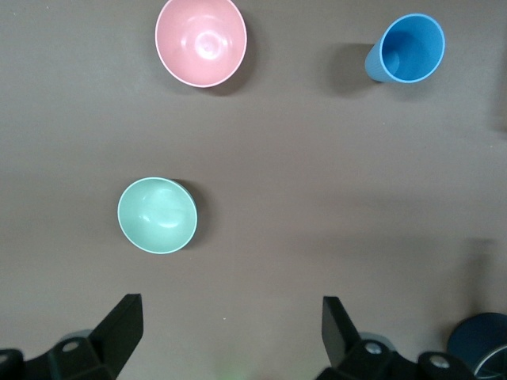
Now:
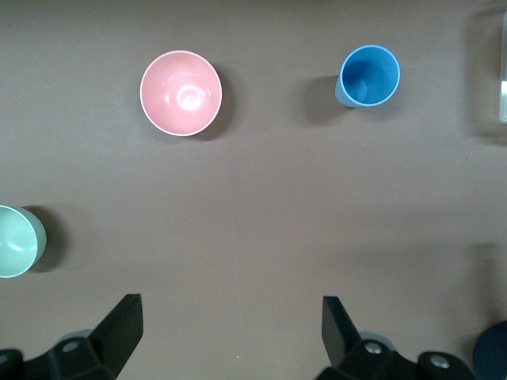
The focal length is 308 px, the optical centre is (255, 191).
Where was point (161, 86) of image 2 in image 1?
[179, 27]
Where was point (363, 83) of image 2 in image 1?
[396, 56]
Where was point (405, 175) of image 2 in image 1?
[420, 161]
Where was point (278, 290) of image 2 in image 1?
[274, 260]
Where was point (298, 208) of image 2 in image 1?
[306, 180]
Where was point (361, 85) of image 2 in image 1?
[394, 59]
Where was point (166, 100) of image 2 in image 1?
[183, 43]
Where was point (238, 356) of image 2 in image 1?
[224, 318]
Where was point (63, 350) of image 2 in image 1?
on the gripper
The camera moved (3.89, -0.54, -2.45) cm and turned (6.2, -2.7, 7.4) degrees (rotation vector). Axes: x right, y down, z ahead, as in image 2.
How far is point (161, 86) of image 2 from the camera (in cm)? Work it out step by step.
In image 1: (179, 27)
Lens distortion: small
With the camera's turn undone = (179, 27) rotated by (-6.2, 2.7, -7.4) degrees = (180, 78)
Shift in x = 180 - 161 = 19 px
Pixels from centre = 180 - 255 = -75 px
Depth = (focal length * move right - pixels from centre * move ahead) / shift = (308 * 3.89 - (-75) * (-2.45)) / 19 = (1198.12 - 183.75) / 19 = 1014.37 / 19 = 53.4 cm
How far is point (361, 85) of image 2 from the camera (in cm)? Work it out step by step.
In image 1: (394, 59)
Lens distortion: small
With the camera's turn undone = (394, 59) rotated by (-6.2, 2.7, -7.4) degrees = (390, 77)
Shift in x = 390 - 361 = 29 px
Pixels from centre = 390 - 255 = 135 px
Depth = (focal length * move right - pixels from centre * move ahead) / shift = (308 * 3.89 - 135 * (-2.45)) / 29 = (1198.12 - (-330.75)) / 29 = 1528.87 / 29 = 52.7 cm
